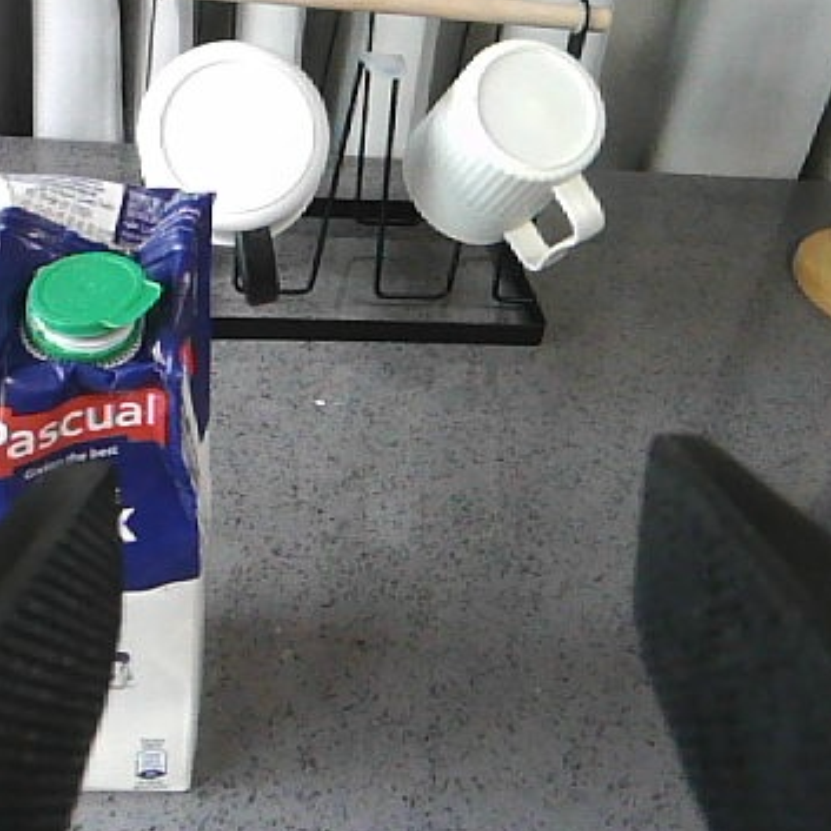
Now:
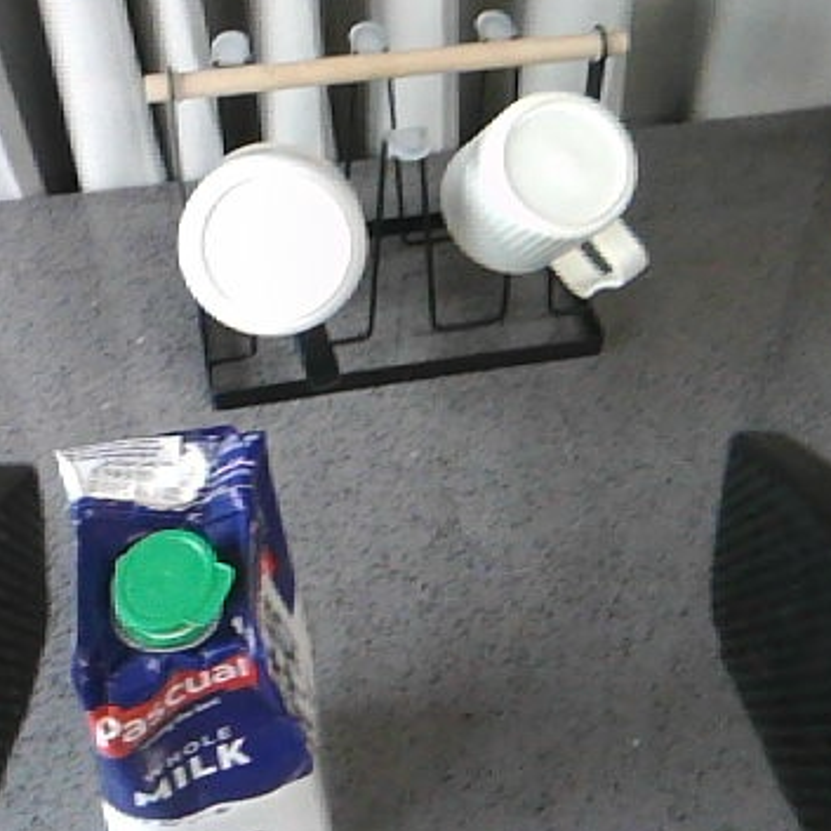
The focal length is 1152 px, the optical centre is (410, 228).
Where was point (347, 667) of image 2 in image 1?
[238, 581]
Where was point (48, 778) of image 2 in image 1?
out of view
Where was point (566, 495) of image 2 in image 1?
[490, 459]
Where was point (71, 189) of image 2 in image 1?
[24, 134]
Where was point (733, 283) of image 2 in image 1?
[678, 305]
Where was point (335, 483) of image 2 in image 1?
[252, 416]
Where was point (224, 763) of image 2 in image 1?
hidden
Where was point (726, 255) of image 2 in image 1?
[673, 281]
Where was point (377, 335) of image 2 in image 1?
[317, 296]
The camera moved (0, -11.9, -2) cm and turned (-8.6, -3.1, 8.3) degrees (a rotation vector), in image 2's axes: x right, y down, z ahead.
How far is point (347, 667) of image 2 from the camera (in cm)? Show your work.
In image 1: (238, 581)
Lens distortion: small
Corrected for the turn = (238, 581) rotated by (8.6, 3.1, -8.3) degrees = (344, 414)
Parallax in y = 414 − 667 = -253 px
Pixels from centre = 414 − 228 = 186 px
Depth = (focal length × move down − pixels from centre × move ahead) ÷ parallax = (1152 × (-11.9) − 186 × (-2)) ÷ (-253) = (-13708.8 − (-372)) ÷ (-253) = -13336.8 ÷ (-253) = 52.7 cm
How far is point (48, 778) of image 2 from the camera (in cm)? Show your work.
In image 1: out of view, so can't triangulate
Depth by eye ≈ 48.5 cm
